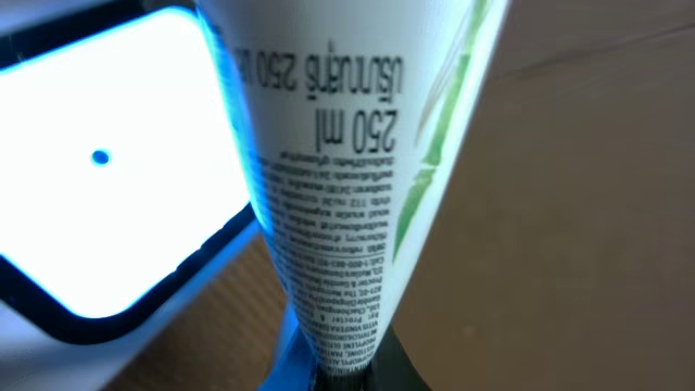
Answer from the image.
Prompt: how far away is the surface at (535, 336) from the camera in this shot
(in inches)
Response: Depth: 10 inches.

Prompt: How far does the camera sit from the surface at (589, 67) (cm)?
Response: Around 15 centimeters.

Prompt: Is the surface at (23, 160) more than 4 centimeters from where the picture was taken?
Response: yes

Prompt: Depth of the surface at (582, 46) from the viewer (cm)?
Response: It's about 14 centimeters away.

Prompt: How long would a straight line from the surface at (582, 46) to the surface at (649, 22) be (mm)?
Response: 21 millimeters

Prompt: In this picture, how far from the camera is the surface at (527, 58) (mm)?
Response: Roughly 153 millimeters.

